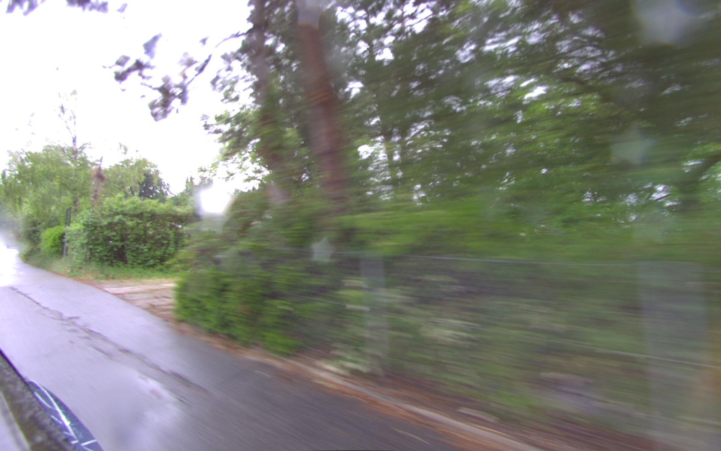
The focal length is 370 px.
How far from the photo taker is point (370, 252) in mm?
3845

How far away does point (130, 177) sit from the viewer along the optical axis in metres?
21.3

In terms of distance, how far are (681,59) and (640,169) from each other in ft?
2.38

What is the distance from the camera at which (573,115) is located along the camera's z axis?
9.31 ft

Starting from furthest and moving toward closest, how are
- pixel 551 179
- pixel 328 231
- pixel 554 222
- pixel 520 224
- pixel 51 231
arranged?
pixel 51 231 > pixel 554 222 > pixel 328 231 > pixel 520 224 > pixel 551 179

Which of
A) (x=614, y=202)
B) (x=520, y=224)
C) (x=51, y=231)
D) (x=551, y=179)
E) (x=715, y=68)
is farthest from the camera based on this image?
(x=51, y=231)

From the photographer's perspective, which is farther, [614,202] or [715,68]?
[614,202]

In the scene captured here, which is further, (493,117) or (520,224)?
(520,224)

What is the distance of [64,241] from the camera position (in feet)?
47.2

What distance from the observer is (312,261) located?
164 inches

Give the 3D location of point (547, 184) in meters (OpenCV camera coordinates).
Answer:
(1.37, -0.27, 2.67)

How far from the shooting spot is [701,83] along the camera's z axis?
6.24ft

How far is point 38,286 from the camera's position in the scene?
11.0 metres

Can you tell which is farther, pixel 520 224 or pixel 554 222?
pixel 554 222

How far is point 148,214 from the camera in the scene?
1445 centimetres

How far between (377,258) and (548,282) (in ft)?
5.08

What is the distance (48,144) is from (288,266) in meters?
18.6

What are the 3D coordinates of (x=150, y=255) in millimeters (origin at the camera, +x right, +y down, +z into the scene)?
(-7805, 1172, 14327)

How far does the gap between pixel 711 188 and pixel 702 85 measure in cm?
59

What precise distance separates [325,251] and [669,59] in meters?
3.35

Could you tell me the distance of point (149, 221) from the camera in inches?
581

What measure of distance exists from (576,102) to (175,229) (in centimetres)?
1536

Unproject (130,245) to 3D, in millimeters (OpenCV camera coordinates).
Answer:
(-8274, 748, 13811)
